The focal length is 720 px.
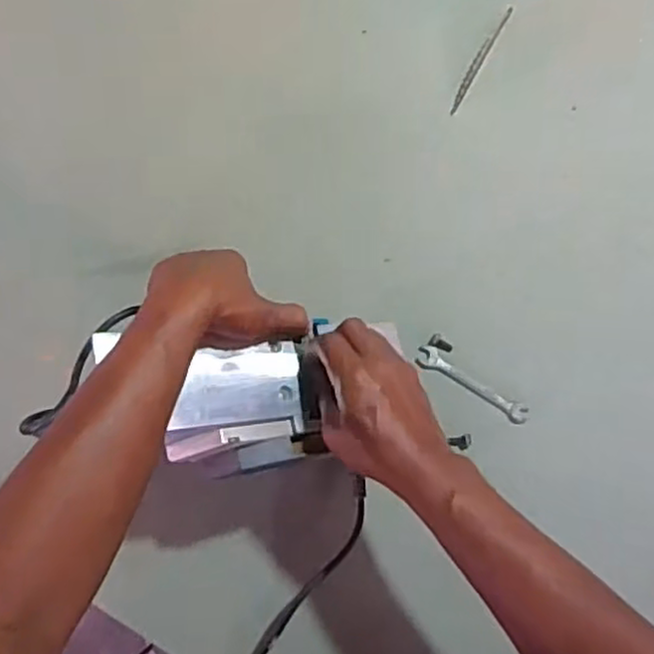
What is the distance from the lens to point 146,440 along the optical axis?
17.47 inches

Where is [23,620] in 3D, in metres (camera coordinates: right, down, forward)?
(-0.153, 0.148, 0.366)

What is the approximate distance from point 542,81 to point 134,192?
45.2 centimetres

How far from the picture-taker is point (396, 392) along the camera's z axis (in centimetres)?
52.5

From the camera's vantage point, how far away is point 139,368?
457 mm

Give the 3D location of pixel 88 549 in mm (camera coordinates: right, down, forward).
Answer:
(-132, 123, 400)

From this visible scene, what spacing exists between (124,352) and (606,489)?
18.37 inches

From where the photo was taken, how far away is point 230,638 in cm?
65.6

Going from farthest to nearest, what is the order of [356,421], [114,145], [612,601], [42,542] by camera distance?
[114,145] → [356,421] → [612,601] → [42,542]

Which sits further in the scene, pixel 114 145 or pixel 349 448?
pixel 114 145

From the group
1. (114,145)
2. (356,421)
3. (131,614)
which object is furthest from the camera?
(114,145)

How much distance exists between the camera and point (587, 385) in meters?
0.70

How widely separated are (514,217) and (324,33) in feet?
0.90

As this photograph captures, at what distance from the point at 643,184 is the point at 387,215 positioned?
10.45 inches

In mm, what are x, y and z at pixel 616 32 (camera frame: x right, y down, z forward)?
(318, -324, 796)

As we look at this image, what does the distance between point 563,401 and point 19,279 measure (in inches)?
24.81

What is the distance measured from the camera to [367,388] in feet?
1.70

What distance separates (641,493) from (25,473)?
542 millimetres

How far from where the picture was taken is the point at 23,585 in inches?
14.46

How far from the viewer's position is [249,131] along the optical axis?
0.76m

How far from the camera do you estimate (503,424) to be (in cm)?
69.0

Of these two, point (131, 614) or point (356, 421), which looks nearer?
point (356, 421)
